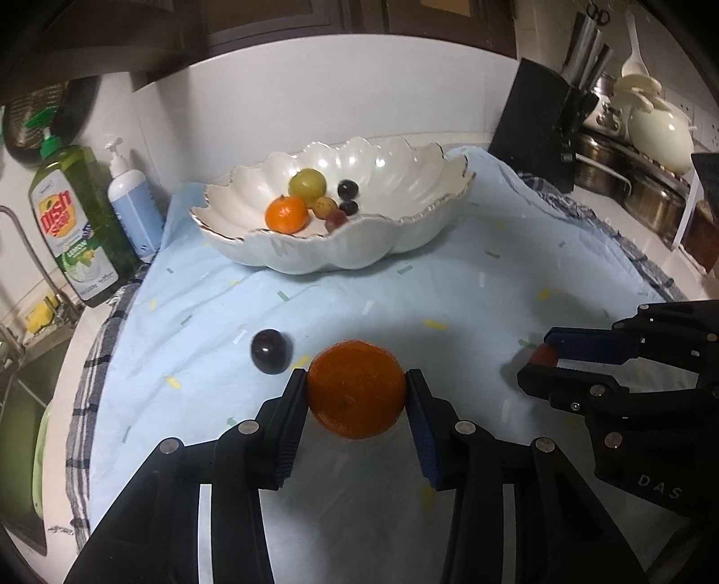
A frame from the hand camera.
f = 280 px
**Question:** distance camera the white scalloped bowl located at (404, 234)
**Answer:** roughly 18.4cm

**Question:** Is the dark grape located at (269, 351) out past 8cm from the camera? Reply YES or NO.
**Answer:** YES

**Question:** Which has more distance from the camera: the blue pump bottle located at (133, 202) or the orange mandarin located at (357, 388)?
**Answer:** the blue pump bottle

